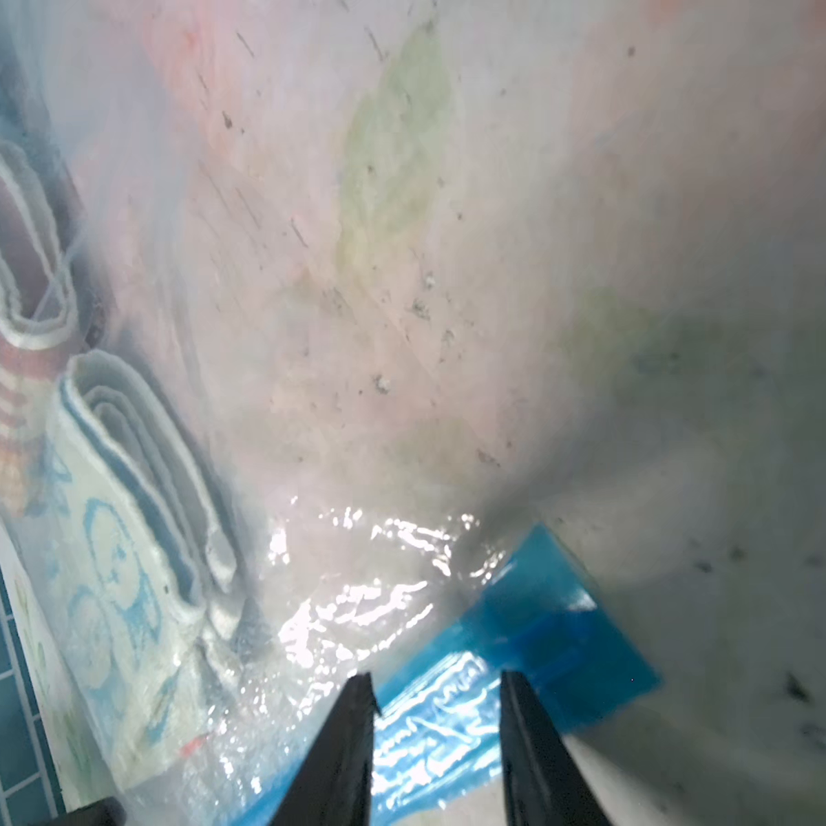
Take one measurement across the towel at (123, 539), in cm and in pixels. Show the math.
Actual size ≈ 14.4 cm
Endpoints: (60, 381), (201, 735)
Size in the image = √((201 − 60)² + (735 − 381)²) = 381 px
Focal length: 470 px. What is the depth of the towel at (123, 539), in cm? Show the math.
Distance = focal length × actual size / size in the image = 470 × 14.4 / 381 = 17.8 cm
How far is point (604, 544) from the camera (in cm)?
8.3
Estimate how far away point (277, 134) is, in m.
0.120
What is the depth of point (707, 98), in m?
0.064
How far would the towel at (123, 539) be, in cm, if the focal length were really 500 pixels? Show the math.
Distance = focal length × actual size / size in the image = 500 × 14.4 / 381 = 18.9 cm
